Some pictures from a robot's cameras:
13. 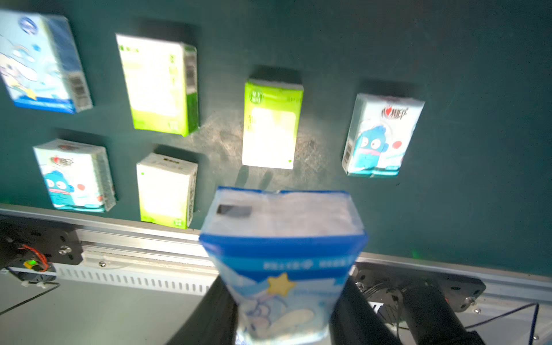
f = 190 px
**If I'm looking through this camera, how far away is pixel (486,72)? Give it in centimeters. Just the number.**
18.3

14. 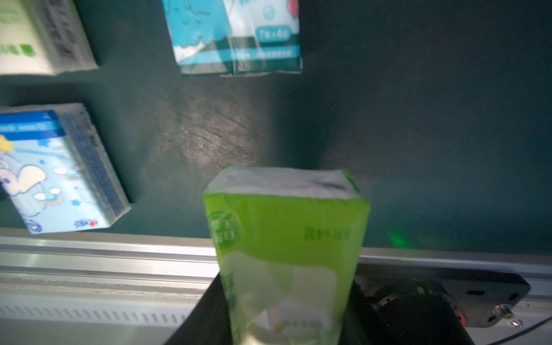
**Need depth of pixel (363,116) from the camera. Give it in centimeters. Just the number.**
11.9

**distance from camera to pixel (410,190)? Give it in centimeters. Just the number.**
14.1

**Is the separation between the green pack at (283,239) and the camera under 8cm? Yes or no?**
yes

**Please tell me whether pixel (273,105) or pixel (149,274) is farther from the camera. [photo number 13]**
pixel (149,274)

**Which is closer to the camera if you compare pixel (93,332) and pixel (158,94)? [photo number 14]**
pixel (158,94)

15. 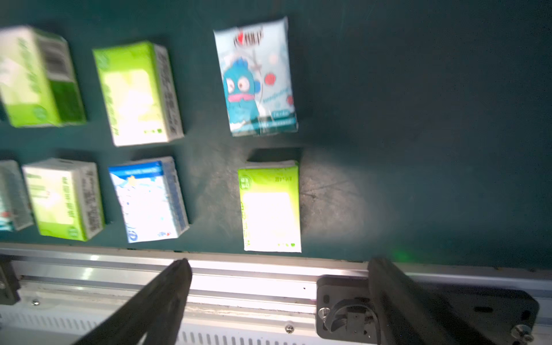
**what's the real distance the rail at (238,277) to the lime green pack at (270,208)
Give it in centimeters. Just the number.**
10.5

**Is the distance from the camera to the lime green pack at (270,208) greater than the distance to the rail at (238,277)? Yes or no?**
no

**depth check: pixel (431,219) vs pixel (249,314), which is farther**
pixel (249,314)

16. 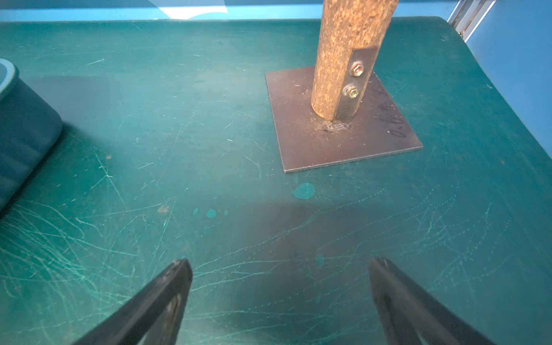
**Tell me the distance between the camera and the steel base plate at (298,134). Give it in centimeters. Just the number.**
21.7

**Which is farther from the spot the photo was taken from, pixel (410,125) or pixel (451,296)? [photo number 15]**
pixel (451,296)

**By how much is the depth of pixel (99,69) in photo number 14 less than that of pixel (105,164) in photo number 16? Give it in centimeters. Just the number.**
9.3

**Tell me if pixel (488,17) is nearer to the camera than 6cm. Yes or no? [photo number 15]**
no

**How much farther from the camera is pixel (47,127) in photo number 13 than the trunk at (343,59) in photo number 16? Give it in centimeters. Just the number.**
4.5

